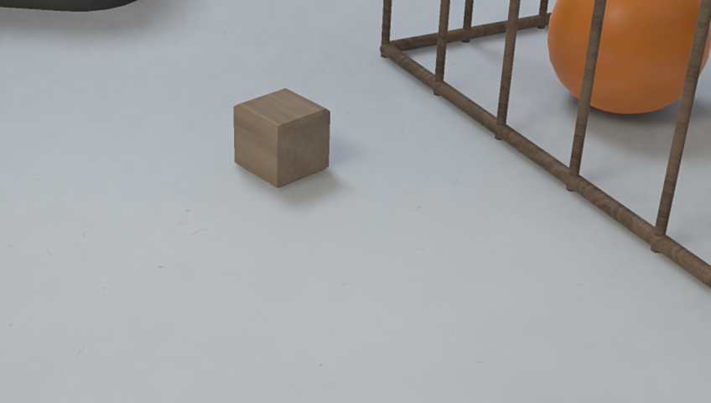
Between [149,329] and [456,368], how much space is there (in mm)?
95

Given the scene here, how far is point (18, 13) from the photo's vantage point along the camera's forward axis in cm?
56.5

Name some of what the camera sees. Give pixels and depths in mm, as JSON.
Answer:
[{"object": "cube", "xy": [282, 137], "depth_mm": 407}]

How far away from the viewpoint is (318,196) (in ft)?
1.358

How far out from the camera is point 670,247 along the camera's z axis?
38.0 centimetres

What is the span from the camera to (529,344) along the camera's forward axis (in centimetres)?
34.0

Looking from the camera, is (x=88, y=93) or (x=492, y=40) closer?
(x=88, y=93)

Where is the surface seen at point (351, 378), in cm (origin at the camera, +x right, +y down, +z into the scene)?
(-0.1, 5.2, 32.3)

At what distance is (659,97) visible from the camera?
1.514 ft

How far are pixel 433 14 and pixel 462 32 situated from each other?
0.042 metres

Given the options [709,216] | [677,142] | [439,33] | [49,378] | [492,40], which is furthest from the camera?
[492,40]

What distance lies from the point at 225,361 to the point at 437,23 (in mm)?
296

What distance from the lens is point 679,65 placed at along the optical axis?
1.483 feet

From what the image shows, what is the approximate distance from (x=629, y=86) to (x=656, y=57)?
0.016 m

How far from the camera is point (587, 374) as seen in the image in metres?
0.328

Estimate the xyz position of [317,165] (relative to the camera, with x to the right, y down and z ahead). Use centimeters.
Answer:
(-1.5, -1.4, 42.7)

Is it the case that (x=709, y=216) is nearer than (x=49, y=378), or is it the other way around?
(x=49, y=378)

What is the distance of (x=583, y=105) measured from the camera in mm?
406
